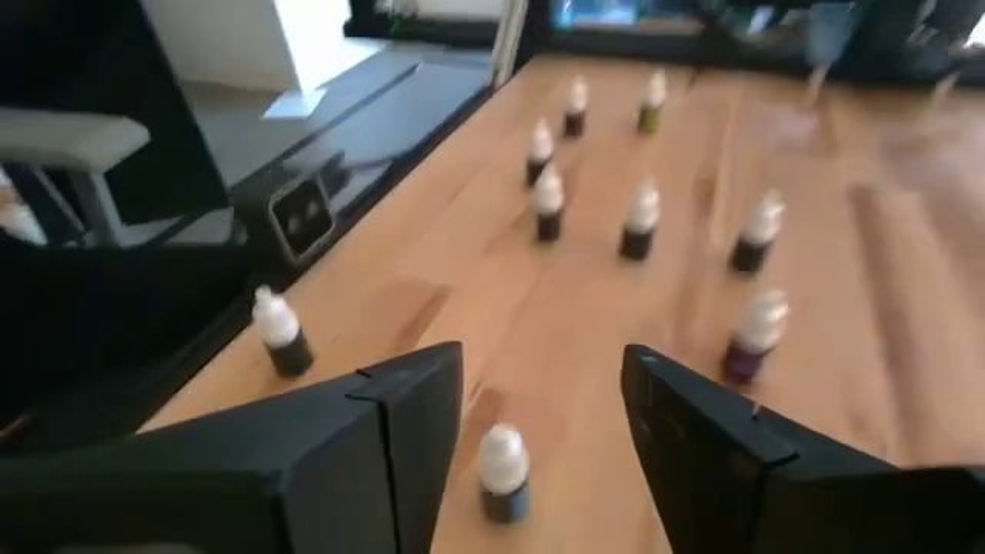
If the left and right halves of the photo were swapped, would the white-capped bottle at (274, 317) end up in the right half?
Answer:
Yes
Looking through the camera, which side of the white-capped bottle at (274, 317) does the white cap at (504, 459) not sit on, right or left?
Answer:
Left
